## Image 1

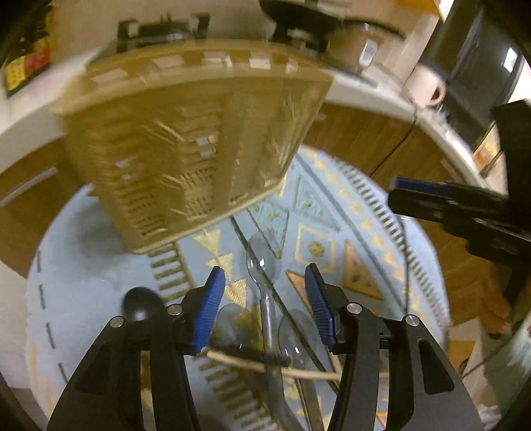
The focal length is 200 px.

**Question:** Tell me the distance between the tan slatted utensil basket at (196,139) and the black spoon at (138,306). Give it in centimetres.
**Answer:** 11.8 cm

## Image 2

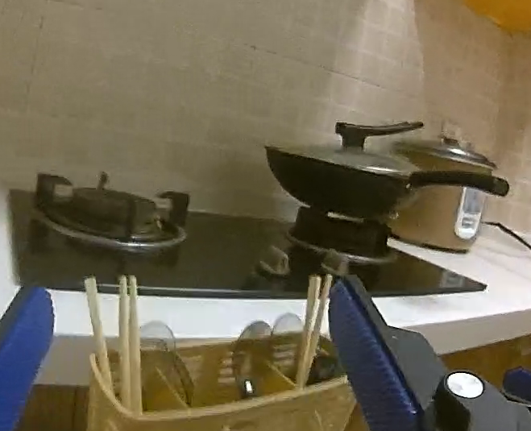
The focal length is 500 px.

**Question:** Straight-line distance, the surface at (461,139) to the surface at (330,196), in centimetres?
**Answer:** 80.5 cm

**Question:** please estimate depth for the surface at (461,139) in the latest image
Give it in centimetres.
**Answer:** 141.1 cm

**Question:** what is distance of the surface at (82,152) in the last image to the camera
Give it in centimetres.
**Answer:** 87.8 cm

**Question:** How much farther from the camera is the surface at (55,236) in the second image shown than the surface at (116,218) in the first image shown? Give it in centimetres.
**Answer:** 45.4 cm

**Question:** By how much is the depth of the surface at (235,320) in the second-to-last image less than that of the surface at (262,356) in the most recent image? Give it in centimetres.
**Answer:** 21.8 cm

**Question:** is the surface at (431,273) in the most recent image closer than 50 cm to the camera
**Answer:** no

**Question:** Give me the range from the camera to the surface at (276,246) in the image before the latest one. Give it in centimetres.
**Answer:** 18.7 cm

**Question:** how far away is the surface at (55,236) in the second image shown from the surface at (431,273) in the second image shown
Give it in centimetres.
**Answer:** 58.5 cm

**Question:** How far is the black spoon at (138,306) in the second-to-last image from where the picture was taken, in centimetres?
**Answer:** 11.4 cm

